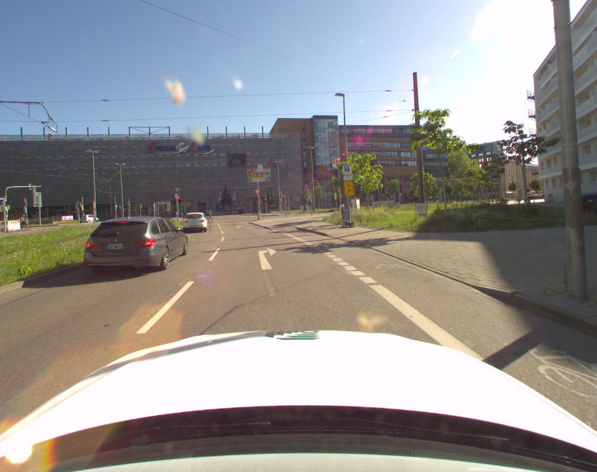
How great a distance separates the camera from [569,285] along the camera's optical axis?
4.95m

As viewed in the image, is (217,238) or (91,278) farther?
(217,238)

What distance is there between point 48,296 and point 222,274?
131 inches

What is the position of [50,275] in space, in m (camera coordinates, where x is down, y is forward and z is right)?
(0.91, 7.80, -5.92)

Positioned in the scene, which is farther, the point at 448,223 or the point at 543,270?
the point at 448,223

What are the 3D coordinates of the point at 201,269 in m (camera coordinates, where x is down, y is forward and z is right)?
(0.83, 8.57, -2.53)

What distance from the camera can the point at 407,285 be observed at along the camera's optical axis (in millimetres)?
6342

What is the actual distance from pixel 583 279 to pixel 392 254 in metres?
5.26

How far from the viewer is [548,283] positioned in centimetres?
568

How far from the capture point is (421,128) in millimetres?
17096

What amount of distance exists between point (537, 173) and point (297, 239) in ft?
193

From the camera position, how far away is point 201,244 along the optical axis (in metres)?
15.0

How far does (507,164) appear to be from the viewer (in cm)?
2953

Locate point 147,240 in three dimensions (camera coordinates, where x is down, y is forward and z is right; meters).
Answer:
(0.10, 7.58, -3.50)

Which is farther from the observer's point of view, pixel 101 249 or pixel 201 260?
pixel 201 260

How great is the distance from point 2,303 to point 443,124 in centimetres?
1678

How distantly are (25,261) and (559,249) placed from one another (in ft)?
43.4

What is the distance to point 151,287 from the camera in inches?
267

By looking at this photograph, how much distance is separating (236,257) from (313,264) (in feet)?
9.71

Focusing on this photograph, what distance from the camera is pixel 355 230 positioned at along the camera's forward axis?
1823cm

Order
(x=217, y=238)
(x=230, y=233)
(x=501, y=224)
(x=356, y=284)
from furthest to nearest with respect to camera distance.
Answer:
(x=230, y=233) > (x=217, y=238) > (x=501, y=224) > (x=356, y=284)

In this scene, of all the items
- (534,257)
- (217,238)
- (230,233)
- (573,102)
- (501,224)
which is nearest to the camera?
(573,102)

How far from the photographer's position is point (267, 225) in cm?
2897
